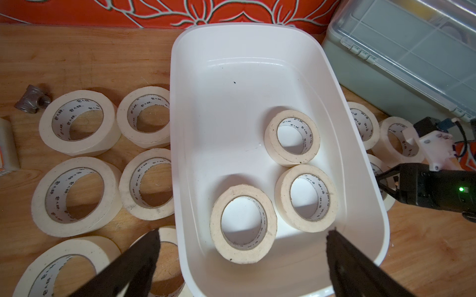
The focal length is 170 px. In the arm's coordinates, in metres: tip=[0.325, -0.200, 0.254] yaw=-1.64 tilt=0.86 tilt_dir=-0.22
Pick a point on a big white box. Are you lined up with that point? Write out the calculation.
Big white box: at (232, 85)
Spot straight below the gripper: (221, 222)
Gap right in the image ≈ 0.019 m
Gap up in the image ≈ 0.287 m
Image right, in the arm's axes = (cos(yaw), sin(yaw)) = (cos(-1.64), sin(-1.64)) = (-0.069, -0.998)
Image up, in the arm's axes = (-sin(yaw), cos(yaw)) = (0.998, -0.069)
Move = gap right × image right + gap up × image up = 0.019 × (-0.069, -0.998) + 0.287 × (0.998, -0.069) = (0.285, -0.039) m
Goal = tip + move = (0.325, -0.200) + (0.285, -0.039) = (0.610, -0.239) m
Length of the move = √(0.285² + (-0.039)²) = 0.288 m
Lined up (within 0.02 m)? 0.288 ≥ 0.02, so no
